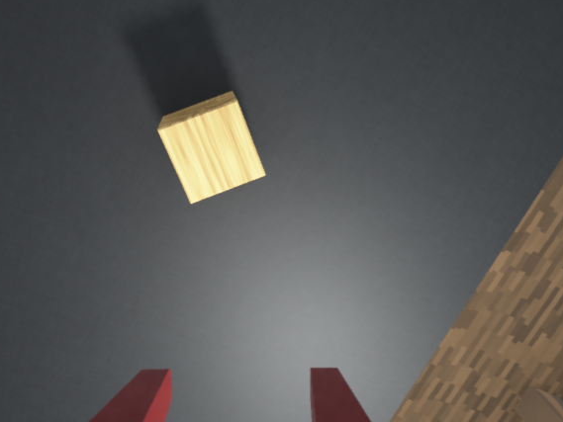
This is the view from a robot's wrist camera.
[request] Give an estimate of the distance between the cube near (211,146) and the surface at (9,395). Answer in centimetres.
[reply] 27.0 centimetres.
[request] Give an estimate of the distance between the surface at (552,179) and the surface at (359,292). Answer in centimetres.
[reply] 95.6 centimetres.
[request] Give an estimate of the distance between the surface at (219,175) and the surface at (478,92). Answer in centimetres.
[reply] 21.1 centimetres.
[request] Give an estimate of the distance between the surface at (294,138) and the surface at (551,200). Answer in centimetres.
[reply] 104.1 centimetres.
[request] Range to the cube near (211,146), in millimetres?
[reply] 309 millimetres.
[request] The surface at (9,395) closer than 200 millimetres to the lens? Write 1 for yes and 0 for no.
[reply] 0
